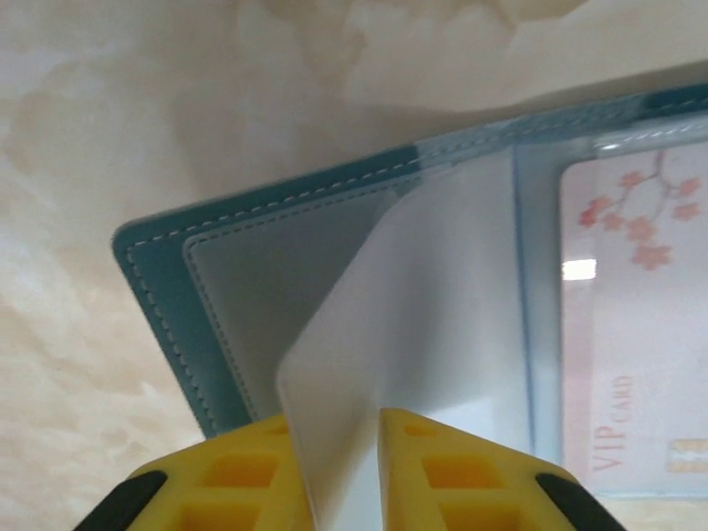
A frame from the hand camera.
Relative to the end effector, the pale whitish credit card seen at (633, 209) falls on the right.
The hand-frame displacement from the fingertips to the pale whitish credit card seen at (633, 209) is 53 mm right, 46 mm up and 9 mm forward.
